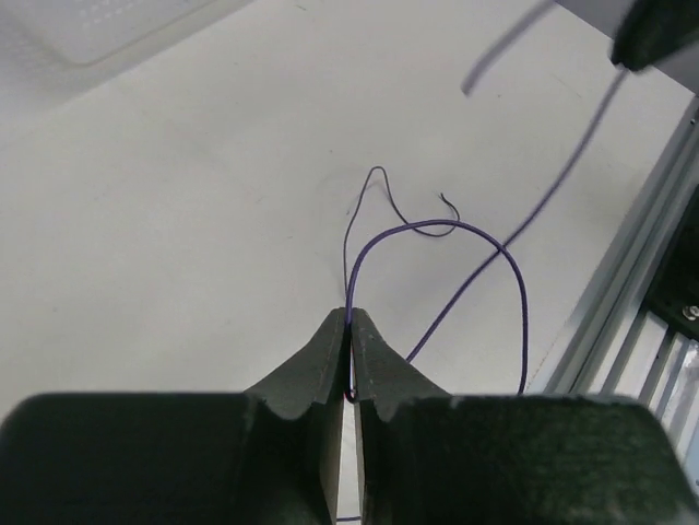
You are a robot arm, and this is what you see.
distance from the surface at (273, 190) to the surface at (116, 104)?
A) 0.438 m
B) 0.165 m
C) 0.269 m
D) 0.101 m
B)
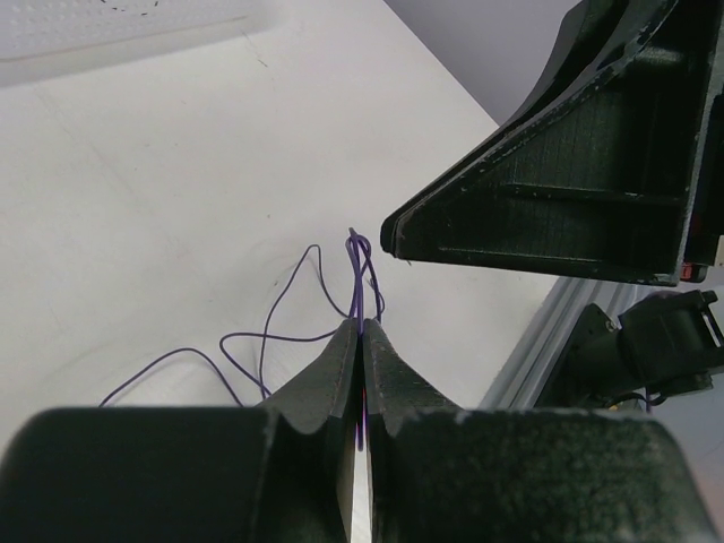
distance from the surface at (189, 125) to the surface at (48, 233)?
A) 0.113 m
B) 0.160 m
B)
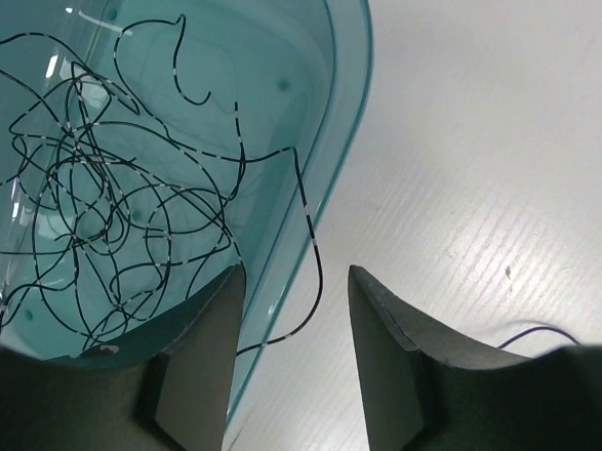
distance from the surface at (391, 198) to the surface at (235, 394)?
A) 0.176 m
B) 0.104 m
A)
